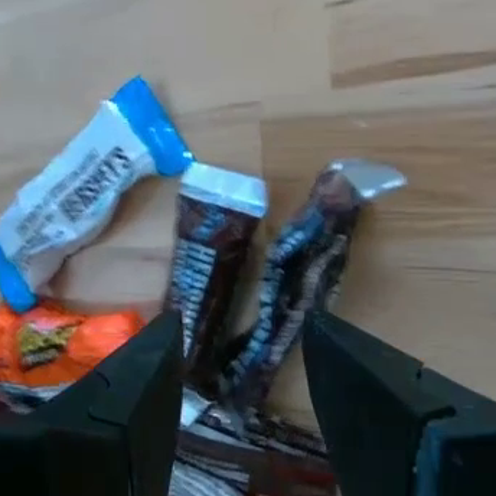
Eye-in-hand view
end effector tip to the blue-white bar near (x=77, y=191) distance (inches): 3
